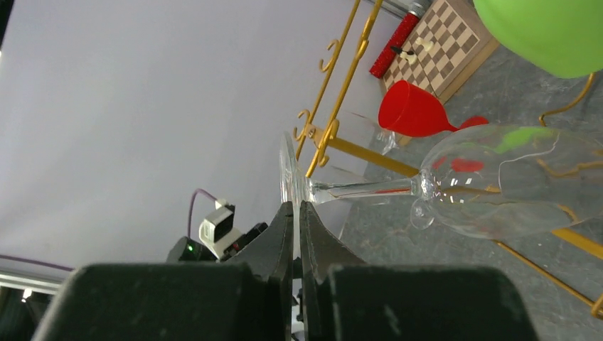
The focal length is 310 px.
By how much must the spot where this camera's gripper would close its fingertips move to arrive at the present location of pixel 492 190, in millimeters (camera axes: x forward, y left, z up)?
(7, -100, 8)

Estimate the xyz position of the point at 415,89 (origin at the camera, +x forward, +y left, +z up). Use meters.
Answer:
(0.475, -0.179, 0.127)

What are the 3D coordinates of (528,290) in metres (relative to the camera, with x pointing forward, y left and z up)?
(0.375, -0.282, -0.147)

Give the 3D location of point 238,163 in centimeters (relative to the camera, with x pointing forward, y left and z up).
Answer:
(85.7, 17.1, 2.4)

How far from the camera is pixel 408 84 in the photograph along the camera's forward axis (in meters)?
0.475

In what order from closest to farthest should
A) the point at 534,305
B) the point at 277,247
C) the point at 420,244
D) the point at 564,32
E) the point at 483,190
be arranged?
the point at 277,247 → the point at 483,190 → the point at 564,32 → the point at 534,305 → the point at 420,244

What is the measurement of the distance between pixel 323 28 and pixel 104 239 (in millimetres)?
827

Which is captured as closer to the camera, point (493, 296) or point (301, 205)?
point (493, 296)

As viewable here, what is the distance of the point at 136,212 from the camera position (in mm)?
817

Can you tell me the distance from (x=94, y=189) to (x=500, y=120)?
0.913 meters

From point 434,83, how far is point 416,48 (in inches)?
6.43

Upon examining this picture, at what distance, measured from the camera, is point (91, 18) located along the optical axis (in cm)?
72.9

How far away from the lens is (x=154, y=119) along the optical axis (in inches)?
31.16

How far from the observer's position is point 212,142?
2.732 feet

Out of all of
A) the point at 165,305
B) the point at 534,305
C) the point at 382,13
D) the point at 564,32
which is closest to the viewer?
the point at 165,305

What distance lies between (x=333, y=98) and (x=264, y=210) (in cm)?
38.1

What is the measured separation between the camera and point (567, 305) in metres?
0.335

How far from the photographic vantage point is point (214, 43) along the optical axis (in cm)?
79.5

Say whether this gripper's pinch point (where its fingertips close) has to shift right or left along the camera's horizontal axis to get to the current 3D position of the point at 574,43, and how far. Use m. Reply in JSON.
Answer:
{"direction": "right", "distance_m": 0.177}

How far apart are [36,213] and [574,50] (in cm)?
103.4

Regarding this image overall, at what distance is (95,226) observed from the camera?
2.627 ft

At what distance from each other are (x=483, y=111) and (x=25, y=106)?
39.32 inches

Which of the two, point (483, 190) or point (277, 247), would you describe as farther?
point (483, 190)

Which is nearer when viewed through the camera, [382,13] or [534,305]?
[534,305]

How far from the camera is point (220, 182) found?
85.4 cm

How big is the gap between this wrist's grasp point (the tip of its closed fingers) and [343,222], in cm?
77.6

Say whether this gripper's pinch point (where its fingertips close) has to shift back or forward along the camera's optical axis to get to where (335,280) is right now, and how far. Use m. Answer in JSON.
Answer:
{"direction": "back", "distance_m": 0.116}
